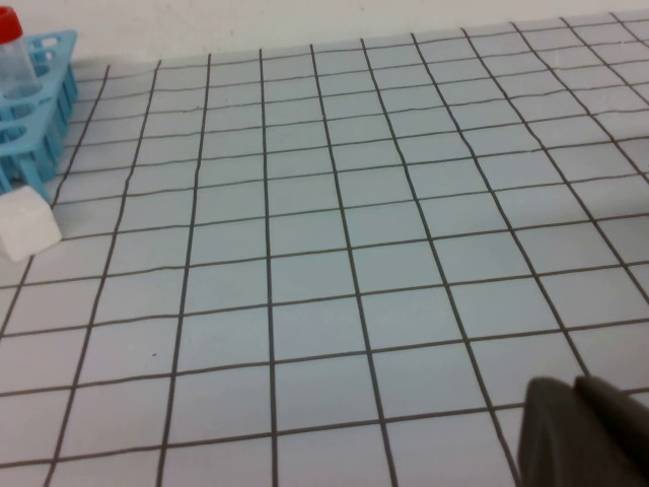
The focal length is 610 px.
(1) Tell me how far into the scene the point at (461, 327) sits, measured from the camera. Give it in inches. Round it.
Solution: around 12in
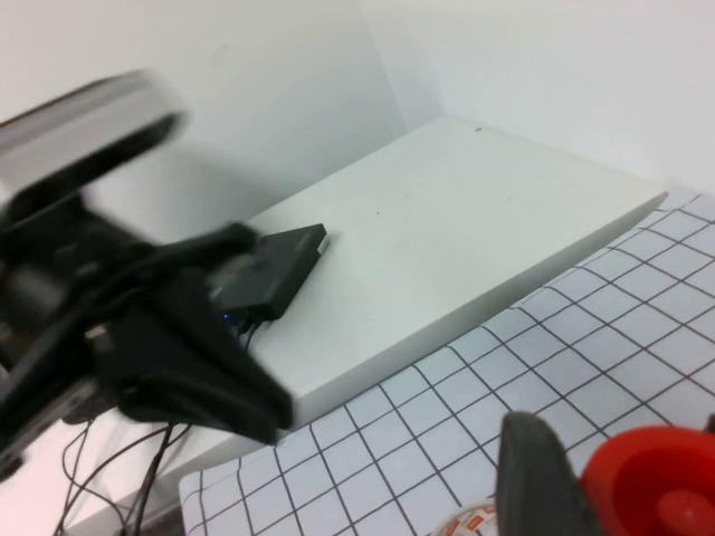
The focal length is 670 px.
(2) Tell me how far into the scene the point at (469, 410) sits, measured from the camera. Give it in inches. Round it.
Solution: around 23in
